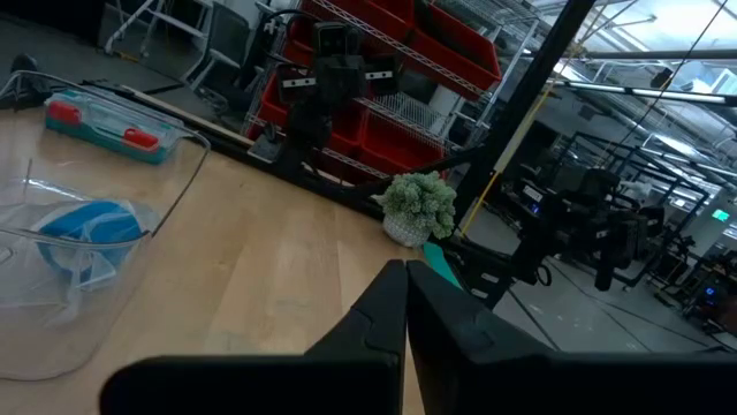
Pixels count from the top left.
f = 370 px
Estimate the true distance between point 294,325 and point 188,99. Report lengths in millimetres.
3504 mm.
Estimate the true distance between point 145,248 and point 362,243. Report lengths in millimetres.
331 mm.
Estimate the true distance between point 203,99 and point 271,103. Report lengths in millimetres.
1734 mm.
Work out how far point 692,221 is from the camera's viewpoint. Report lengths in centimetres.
451.5 cm.
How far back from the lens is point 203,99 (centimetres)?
327.8 cm.
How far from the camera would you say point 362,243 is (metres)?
0.612 m.
